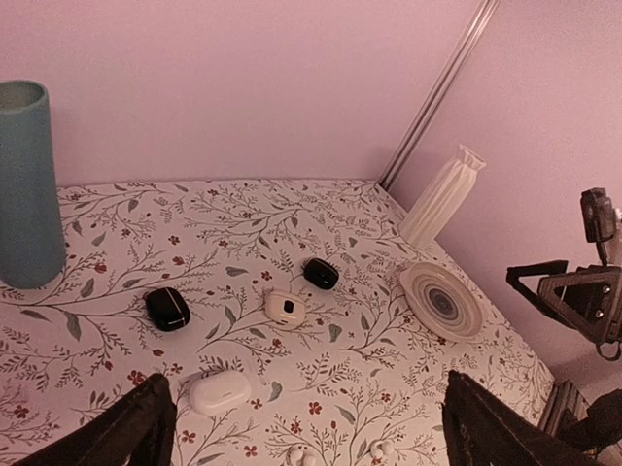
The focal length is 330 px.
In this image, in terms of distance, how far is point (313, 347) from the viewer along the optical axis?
0.406 m

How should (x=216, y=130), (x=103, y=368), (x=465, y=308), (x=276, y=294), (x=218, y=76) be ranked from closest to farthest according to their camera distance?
1. (x=103, y=368)
2. (x=276, y=294)
3. (x=218, y=76)
4. (x=216, y=130)
5. (x=465, y=308)

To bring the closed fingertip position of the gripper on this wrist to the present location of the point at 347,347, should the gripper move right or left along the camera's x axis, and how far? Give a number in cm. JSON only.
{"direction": "right", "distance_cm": 5.3}

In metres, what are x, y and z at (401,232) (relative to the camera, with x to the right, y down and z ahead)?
(0.210, 0.010, 0.722)

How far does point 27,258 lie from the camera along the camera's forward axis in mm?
258

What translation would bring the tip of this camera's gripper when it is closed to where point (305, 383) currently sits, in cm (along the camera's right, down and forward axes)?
(-0.3, 13.1, 26.6)

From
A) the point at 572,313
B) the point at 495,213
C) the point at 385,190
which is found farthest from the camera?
the point at 385,190

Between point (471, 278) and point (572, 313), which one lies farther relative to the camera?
point (471, 278)

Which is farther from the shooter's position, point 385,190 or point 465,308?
point 385,190

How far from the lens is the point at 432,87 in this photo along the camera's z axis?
2.509 ft

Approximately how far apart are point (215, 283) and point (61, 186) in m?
0.297

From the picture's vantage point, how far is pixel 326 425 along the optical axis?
326mm

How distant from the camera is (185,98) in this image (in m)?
0.458

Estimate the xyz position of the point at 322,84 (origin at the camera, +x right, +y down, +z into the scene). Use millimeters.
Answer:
(27, -269, 583)

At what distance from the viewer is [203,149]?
545 mm

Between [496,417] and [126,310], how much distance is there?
37.2cm

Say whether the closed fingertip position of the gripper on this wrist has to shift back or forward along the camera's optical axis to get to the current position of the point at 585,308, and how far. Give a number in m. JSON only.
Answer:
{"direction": "forward", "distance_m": 0.109}

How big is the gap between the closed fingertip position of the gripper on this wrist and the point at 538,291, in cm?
23.4

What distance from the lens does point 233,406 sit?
294 mm

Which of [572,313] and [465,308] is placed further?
[465,308]

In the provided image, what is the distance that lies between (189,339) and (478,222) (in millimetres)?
691

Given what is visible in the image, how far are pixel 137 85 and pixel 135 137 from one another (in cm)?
8.5

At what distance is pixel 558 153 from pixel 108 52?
2.764ft

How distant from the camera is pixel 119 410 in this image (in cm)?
6.9

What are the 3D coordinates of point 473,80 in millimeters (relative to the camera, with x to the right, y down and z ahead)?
(413, -369, 700)

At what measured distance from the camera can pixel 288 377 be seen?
35.8 centimetres

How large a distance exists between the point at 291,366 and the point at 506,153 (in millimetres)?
658
